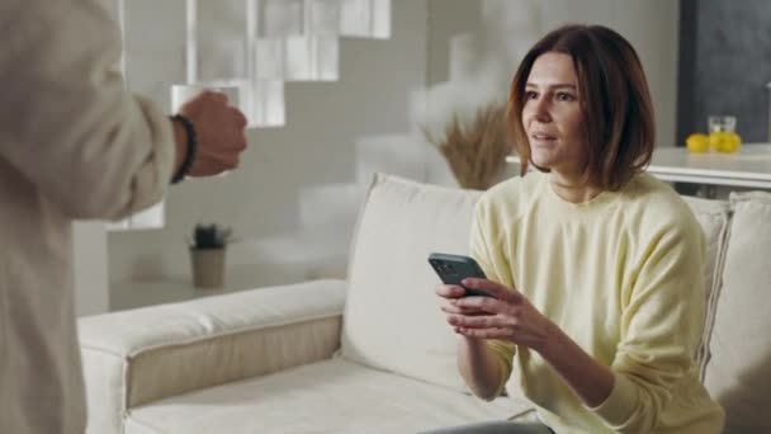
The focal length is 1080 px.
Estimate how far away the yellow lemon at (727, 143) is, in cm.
387.9
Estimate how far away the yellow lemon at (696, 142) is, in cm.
388.9
